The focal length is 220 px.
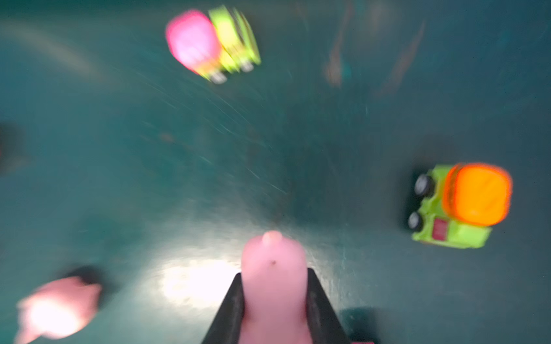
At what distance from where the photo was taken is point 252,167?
166mm

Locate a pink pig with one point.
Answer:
[273, 309]

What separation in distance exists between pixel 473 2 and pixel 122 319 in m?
0.341

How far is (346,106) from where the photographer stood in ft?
0.523

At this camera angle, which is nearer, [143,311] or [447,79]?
[447,79]

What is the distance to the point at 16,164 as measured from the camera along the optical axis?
17.9 cm

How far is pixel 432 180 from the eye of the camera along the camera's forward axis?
5.74 inches

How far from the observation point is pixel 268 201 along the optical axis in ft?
0.543

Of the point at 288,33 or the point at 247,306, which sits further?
the point at 288,33

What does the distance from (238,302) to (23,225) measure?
0.222 m

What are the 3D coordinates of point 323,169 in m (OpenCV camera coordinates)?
(0.035, -0.003, 0.162)

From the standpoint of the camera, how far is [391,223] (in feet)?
0.527

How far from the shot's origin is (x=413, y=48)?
0.508 ft

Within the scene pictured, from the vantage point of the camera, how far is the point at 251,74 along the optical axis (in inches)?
6.43

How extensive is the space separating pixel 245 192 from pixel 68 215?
14.9 centimetres

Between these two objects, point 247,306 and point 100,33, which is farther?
point 100,33

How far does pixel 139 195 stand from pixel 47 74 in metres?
0.128

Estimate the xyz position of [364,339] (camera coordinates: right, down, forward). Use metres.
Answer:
(0.062, 0.110, 0.164)
